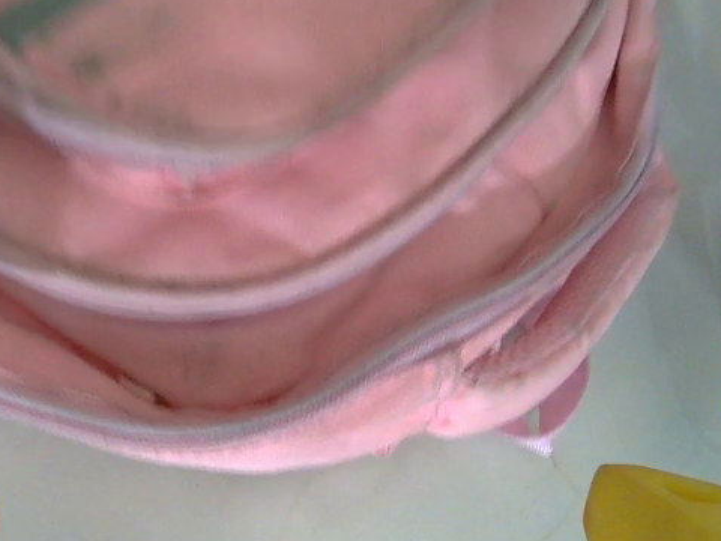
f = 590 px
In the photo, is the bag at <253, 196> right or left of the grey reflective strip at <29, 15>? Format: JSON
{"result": "right"}
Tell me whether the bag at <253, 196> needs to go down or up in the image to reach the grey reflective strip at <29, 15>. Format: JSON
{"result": "up"}
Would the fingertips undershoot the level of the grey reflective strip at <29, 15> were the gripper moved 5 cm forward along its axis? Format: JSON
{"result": true}
